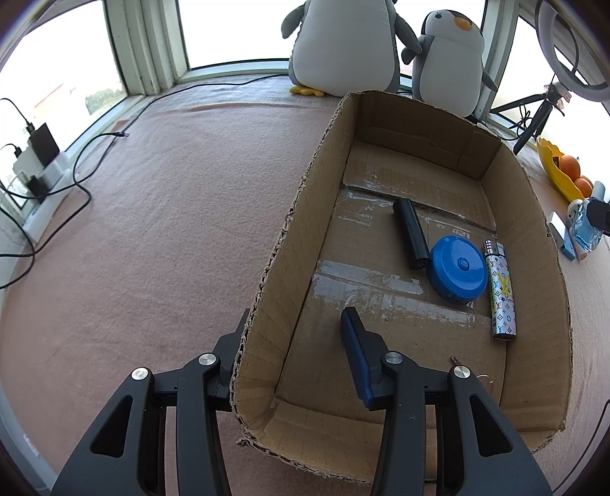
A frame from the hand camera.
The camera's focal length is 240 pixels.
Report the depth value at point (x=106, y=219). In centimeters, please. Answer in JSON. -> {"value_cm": 17.7}
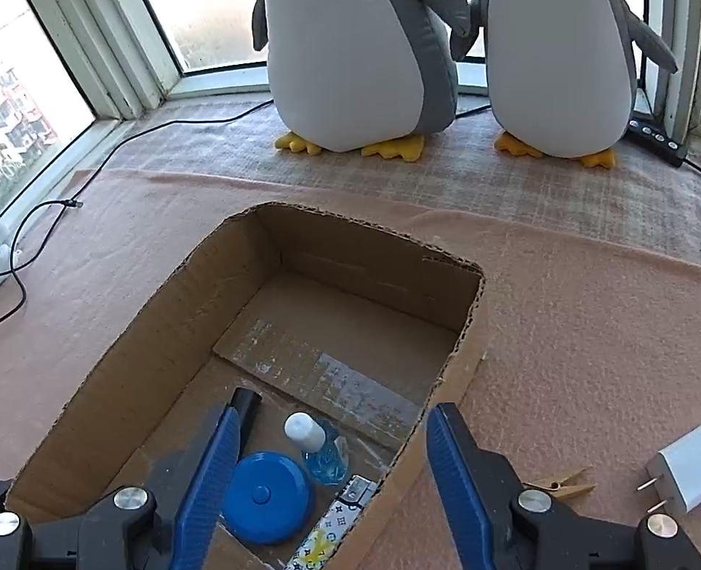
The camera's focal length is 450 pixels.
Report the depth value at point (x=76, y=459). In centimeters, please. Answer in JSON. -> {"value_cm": 21.8}
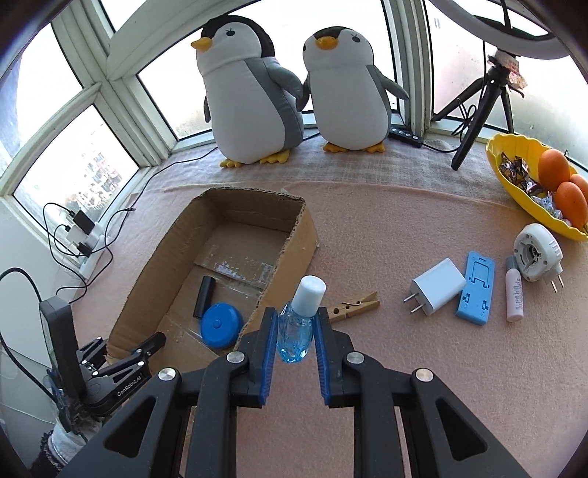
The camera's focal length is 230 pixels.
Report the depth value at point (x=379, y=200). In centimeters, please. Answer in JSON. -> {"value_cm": 27.0}
